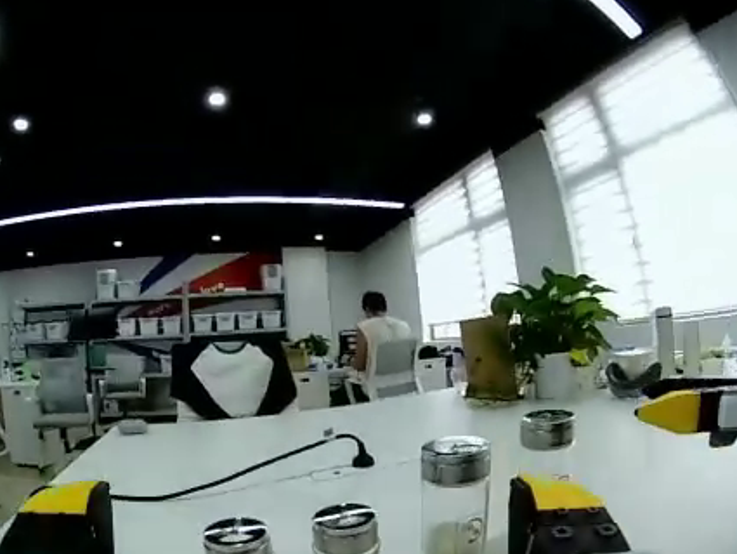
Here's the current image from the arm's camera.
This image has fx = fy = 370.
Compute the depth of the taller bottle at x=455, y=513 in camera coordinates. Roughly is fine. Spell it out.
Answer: Twenty-one centimetres
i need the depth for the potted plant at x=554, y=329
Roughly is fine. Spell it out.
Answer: Eighty-eight centimetres
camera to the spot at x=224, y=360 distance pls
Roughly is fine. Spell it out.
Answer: One hundred twenty-two centimetres
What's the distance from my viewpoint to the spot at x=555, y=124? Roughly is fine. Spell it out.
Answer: Two hundred fifty-seven centimetres
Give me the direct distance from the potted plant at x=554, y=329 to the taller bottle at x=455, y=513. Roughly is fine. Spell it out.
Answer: Eighty centimetres
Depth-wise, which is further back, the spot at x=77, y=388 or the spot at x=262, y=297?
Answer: The spot at x=262, y=297
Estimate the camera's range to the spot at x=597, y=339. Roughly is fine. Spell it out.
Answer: Eighty-six centimetres
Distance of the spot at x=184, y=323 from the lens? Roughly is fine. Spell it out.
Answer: Four hundred forty-six centimetres
